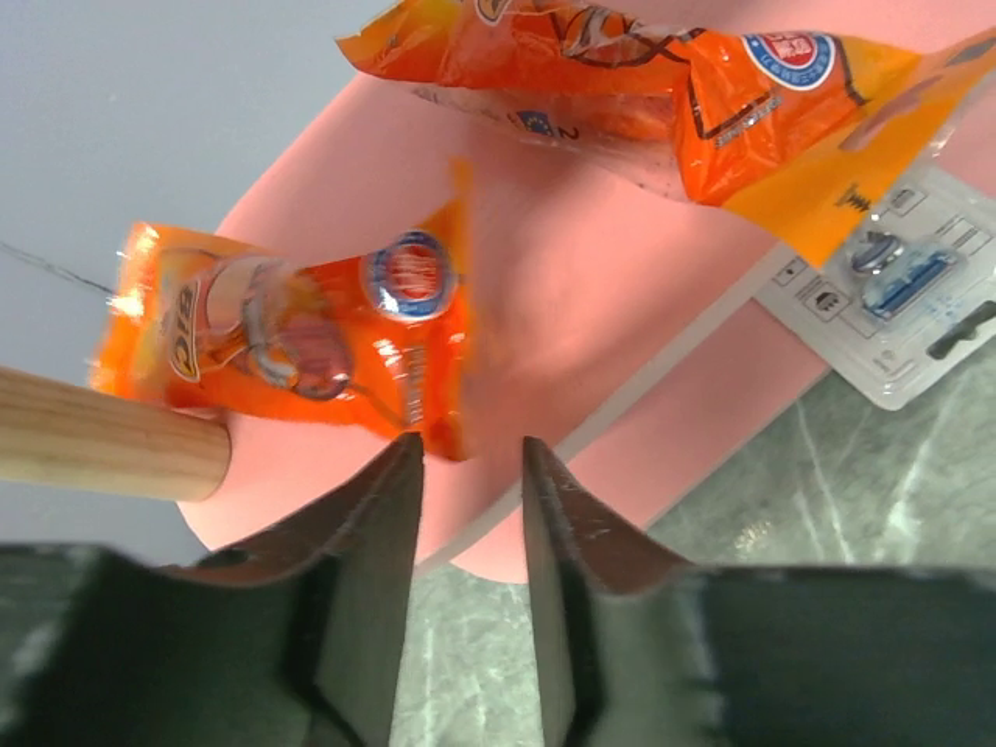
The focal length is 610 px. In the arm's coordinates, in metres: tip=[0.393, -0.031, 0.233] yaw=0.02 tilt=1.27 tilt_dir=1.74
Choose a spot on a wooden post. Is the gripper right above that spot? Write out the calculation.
Wooden post: pixel (67, 436)
Where the gripper would land: (512, 469)
Offset right in the picture ≈ -0.109 m
Offset up in the picture ≈ 0.006 m
Picture right, in the arm's axes = (cos(yaw), sin(yaw)) = (cos(0.02), sin(0.02)) = (1.000, 0.020)
Picture up, in the arm's axes = (-sin(yaw), cos(yaw)) = (-0.020, 1.000)
Move = offset right * picture right + offset up * picture up = -0.109 * (1.000, 0.020) + 0.006 * (-0.020, 1.000) = (-0.109, 0.004) m
New position = tip + move = (0.393, -0.031) + (-0.109, 0.004) = (0.284, -0.027) m
Length of the move = sqrt((-0.109)^2 + 0.004^2) = 0.109 m
Lined up (within 0.02 m)? 0.109 >= 0.02, so no
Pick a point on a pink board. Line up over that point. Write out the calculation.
Pink board: pixel (596, 268)
Where the gripper would land: (512, 469)
Offset right in the picture ≈ 0.027 m
Offset up in the picture ≈ 0.056 m
Picture right, in the arm's axes = (cos(yaw), sin(yaw)) = (cos(0.02), sin(0.02)) = (1.000, 0.020)
Picture up, in the arm's axes = (-sin(yaw), cos(yaw)) = (-0.020, 1.000)
Move = offset right * picture right + offset up * picture up = 0.027 * (1.000, 0.020) + 0.056 * (-0.020, 1.000) = (0.026, 0.057) m
New position = tip + move = (0.393, -0.031) + (0.026, 0.057) = (0.419, 0.026) m
Length of the move = sqrt(0.026^2 + 0.057^2) = 0.063 m
Lined up before the move (within 0.02 m)? 0.063 >= 0.02, so no
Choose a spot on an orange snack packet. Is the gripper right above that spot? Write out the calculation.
Orange snack packet: pixel (358, 341)
Where the gripper would land: (512, 469)
Offset right in the picture ≈ -0.028 m
Offset up in the picture ≈ 0.030 m
Picture right, in the arm's axes = (cos(yaw), sin(yaw)) = (cos(0.02), sin(0.02)) = (1.000, 0.020)
Picture up, in the arm's axes = (-sin(yaw), cos(yaw)) = (-0.020, 1.000)
Move = offset right * picture right + offset up * picture up = -0.028 * (1.000, 0.020) + 0.030 * (-0.020, 1.000) = (-0.029, 0.029) m
New position = tip + move = (0.393, -0.031) + (-0.029, 0.029) = (0.364, -0.002) m
Length of the move = sqrt((-0.029)^2 + 0.029^2) = 0.041 m
Lined up (within 0.02 m)? 0.041 >= 0.02, so no
